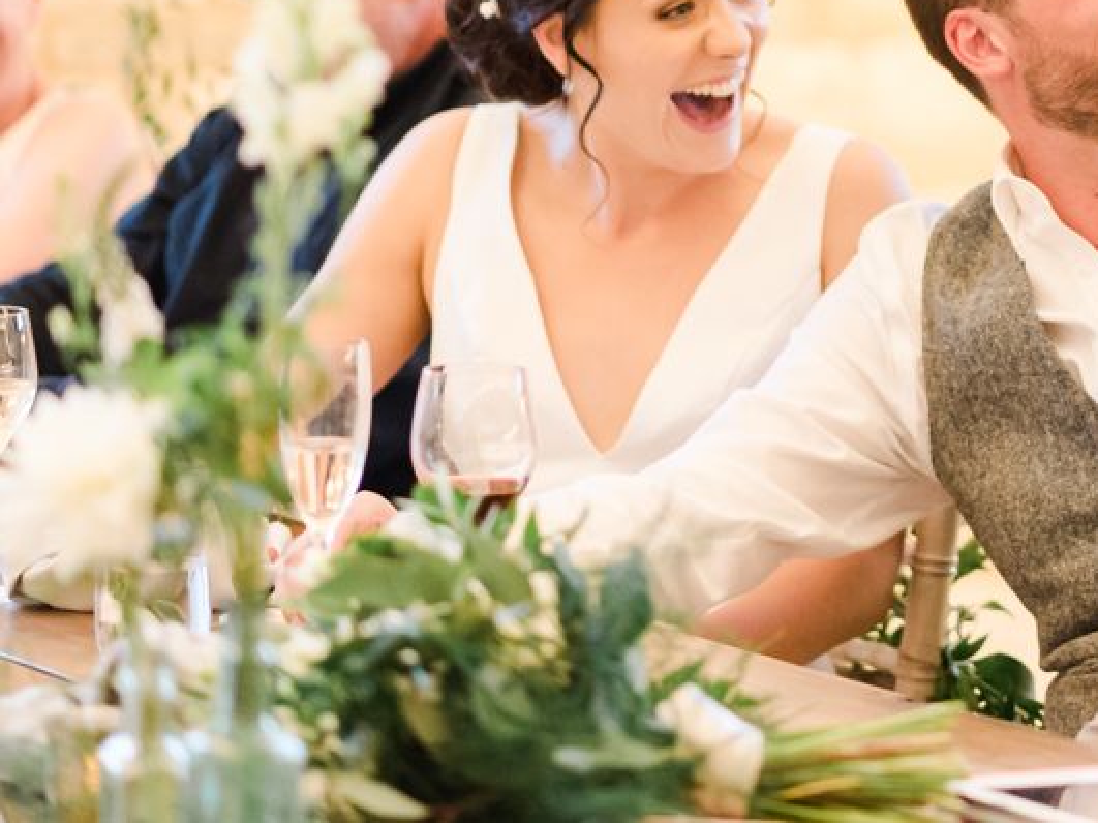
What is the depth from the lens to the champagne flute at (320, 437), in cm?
320.9
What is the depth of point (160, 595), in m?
3.117
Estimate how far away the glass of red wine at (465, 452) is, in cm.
319.5
